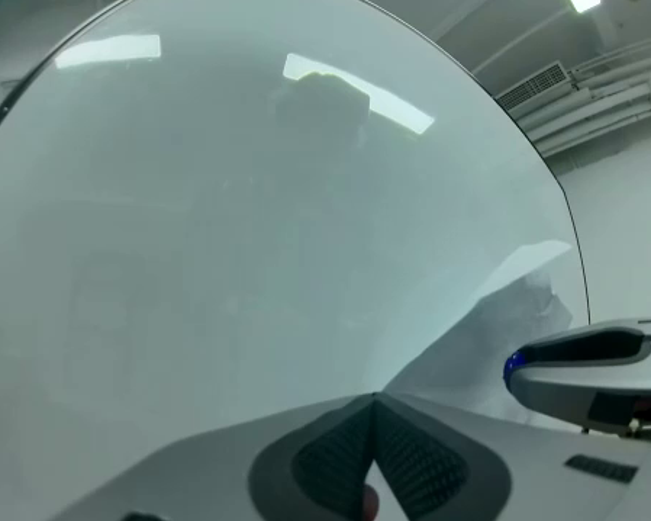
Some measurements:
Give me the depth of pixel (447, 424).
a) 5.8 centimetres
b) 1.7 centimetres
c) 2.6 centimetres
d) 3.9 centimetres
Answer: a
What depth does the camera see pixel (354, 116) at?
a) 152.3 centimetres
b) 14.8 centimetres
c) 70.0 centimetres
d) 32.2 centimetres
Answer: b
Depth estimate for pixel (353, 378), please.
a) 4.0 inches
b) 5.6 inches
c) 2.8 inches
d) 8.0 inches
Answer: a
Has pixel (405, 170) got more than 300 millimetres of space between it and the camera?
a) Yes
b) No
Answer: b
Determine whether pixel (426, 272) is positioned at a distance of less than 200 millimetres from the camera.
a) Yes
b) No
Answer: a
